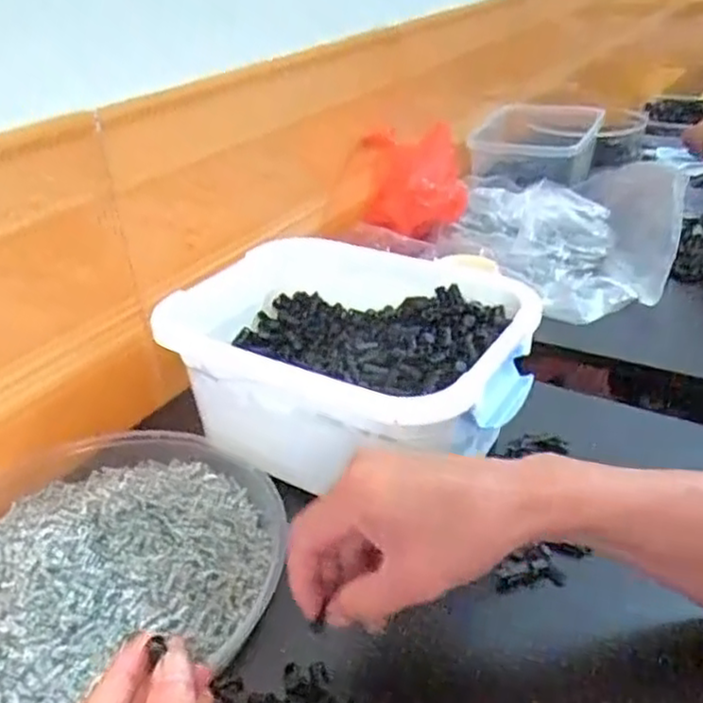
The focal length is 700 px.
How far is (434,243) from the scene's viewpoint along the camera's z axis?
83.0 cm

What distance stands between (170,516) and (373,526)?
19.4 cm

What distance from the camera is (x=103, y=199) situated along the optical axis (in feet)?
1.729

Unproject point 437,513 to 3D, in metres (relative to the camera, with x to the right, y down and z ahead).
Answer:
(0.041, 0.078, 0.339)

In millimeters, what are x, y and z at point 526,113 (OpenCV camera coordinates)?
(281, -382, 1127)

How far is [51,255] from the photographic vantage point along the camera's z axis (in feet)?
1.648

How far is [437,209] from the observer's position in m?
0.823

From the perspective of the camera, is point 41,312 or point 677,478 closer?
point 677,478

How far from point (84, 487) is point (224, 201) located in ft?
0.911

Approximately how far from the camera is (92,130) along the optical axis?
49.9 cm

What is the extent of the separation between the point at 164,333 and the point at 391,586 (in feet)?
0.810

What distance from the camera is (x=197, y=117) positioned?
0.589 meters

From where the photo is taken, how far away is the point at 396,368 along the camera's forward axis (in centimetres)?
50.3

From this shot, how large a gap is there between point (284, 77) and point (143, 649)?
0.540 m

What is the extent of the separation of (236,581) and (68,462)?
0.182 metres

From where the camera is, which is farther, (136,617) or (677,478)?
(136,617)

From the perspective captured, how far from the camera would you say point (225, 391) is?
504 millimetres

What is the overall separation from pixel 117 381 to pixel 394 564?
1.103 feet

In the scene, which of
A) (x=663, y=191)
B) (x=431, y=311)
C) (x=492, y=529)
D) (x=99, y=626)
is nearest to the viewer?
(x=492, y=529)

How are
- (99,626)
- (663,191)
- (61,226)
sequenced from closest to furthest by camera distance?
(99,626)
(61,226)
(663,191)

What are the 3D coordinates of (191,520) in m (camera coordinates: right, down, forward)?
(-0.109, 0.114, 0.476)

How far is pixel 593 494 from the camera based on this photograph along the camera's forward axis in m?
0.348

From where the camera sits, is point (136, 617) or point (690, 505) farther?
point (136, 617)
